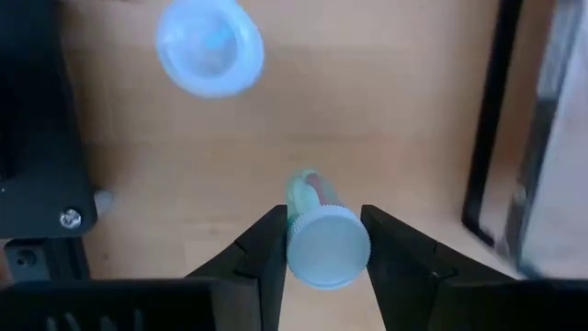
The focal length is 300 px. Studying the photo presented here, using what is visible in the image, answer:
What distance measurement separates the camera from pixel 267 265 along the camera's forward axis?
0.07m

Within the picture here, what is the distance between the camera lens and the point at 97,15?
14.3 centimetres

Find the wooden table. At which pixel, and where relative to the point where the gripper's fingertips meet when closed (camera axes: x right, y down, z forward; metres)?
(386,119), offset (0.040, -0.046, 0.056)

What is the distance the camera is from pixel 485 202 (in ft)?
0.56

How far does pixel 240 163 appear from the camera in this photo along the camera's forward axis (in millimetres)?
169

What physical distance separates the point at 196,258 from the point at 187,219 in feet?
0.09

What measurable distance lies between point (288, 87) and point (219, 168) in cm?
6.0

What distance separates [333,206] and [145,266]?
0.15 m

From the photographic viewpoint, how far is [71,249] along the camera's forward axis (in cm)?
16.7

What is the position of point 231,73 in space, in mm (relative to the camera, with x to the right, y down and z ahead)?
(-21, -30, 94)

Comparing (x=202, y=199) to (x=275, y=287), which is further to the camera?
(x=202, y=199)

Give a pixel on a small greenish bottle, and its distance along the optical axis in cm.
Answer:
(321, 241), 9.1 cm

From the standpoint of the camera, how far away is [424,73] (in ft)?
0.52

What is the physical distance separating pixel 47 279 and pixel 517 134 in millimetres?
249

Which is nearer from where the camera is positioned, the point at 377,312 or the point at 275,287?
the point at 275,287

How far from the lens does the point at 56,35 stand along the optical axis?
0.12m

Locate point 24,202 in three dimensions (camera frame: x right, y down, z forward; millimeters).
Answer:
(-127, 16, 137)

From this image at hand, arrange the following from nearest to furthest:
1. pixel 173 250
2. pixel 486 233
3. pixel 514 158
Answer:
pixel 514 158 < pixel 486 233 < pixel 173 250

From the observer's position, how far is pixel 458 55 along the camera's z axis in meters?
0.16
